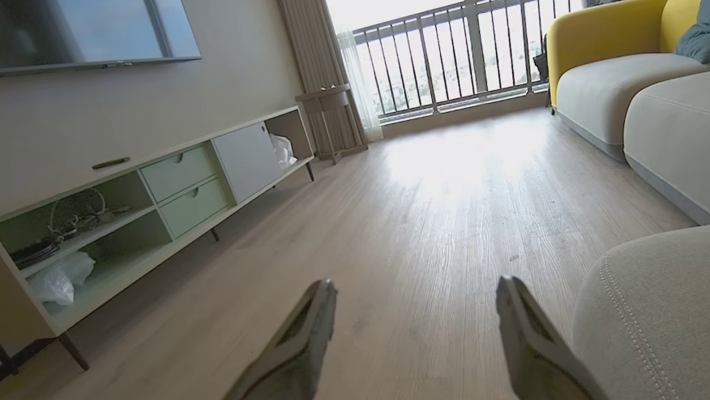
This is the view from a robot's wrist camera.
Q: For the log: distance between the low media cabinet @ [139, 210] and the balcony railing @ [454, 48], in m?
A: roughly 2.78 m
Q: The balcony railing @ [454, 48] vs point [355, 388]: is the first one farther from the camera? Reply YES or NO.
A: YES.
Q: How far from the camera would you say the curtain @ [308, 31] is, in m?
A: It's 3.34 m away.
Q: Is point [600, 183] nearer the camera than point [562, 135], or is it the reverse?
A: Point [600, 183].
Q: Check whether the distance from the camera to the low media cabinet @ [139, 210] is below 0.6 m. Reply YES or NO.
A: NO.
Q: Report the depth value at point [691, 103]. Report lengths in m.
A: I'd estimate 0.91 m.
